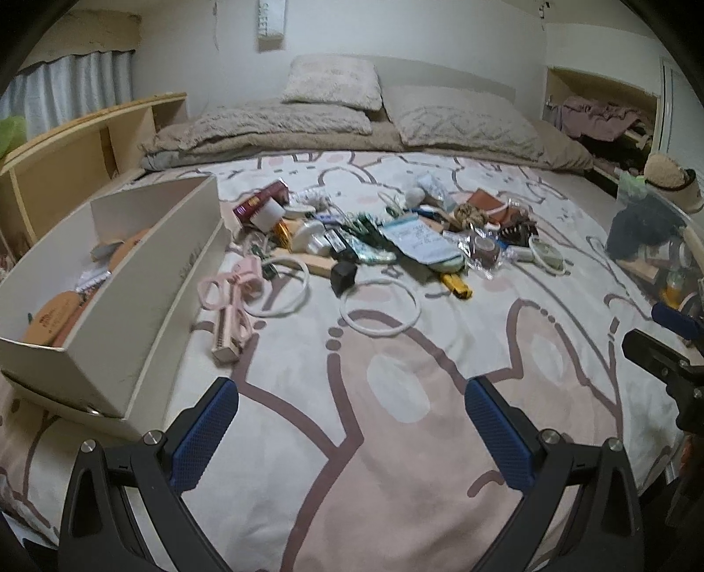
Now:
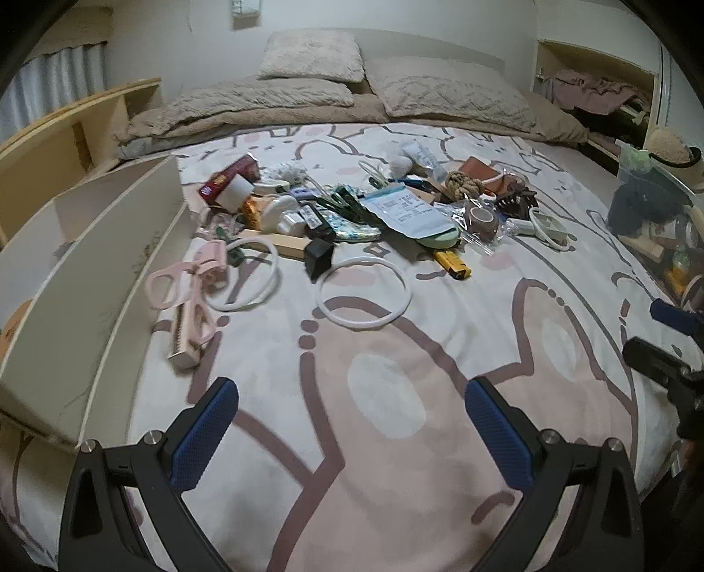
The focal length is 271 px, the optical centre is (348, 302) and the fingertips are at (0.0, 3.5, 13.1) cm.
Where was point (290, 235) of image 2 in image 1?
[318, 255]
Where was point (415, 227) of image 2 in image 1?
[425, 253]
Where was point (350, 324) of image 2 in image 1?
[369, 332]
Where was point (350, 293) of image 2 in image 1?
[370, 307]
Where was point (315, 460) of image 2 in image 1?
[339, 437]
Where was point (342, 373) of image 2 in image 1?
[362, 370]
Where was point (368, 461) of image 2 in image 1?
[383, 439]
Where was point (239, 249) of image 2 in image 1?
[272, 265]
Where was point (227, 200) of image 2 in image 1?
[261, 220]
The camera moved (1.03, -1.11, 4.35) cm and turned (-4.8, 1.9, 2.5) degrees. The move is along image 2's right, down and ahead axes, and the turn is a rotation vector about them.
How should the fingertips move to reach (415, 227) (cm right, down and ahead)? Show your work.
Match in image 1: (425, 253)
Lens distortion: small
With the camera's turn undone = (425, 253) rotated by (4.8, -1.9, -2.5) degrees = (414, 227)
Disparity in x = 414 − 415 = -1 px, too small to triangulate
Depth ≈ 25.8 cm
Right of the camera ≈ 6.6 cm
Down from the camera ≈ -7.5 cm
Offset = (right, down, depth) − fingertips = (6.6, -7.5, 25.8) − (0.0, 3.5, 13.1) = (6.6, -11.0, 12.7) cm
Between the fingers? no
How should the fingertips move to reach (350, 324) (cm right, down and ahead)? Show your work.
Match in image 1: (369, 332)
Lens distortion: small
With the camera's turn undone = (369, 332) rotated by (4.8, -1.9, -2.5) degrees = (361, 308)
Disparity in y = 308 − 324 = -16 px
Pixels from centre = 308 − 302 = 6 px
Depth = (focal length × move down − pixels from centre × move ahead) ÷ disparity = (271 × (-1.11) − 6 × 4.35) ÷ (-16) = (-300.81 − 26.1) ÷ (-16) = -326.91 ÷ (-16) = 20.4 cm
Right of the camera = (x − centre x) × depth ÷ focal length = (350 − 348) × 20.4 ÷ 271 = 0.2 cm
Down from the camera = (y − centre y) × depth ÷ focal length = (324 − 302) × 20.4 ÷ 271 = 1.7 cm
Offset = (right, down, depth) − fingertips = (0.2, 1.7, 20.4) − (0.0, 3.5, 13.1) = (0.2, -1.8, 7.3) cm
Between the fingers? no
